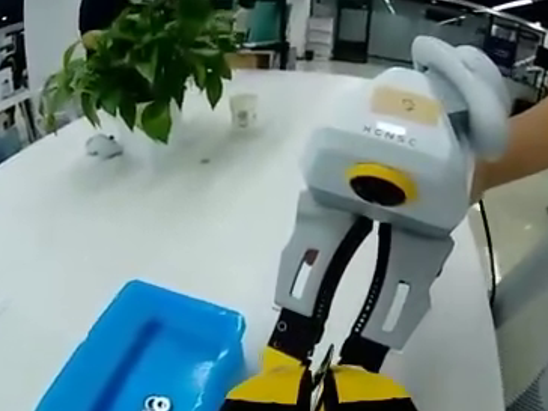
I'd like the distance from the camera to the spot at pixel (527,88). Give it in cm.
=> 348.0 centimetres.
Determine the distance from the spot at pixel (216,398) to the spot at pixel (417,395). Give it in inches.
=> 6.6 inches.
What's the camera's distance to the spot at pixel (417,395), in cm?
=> 21.5 centimetres.
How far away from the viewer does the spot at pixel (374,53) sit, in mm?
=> 5459 millimetres.
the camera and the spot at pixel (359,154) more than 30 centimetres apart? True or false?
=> False.
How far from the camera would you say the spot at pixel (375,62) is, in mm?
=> 5501 millimetres.
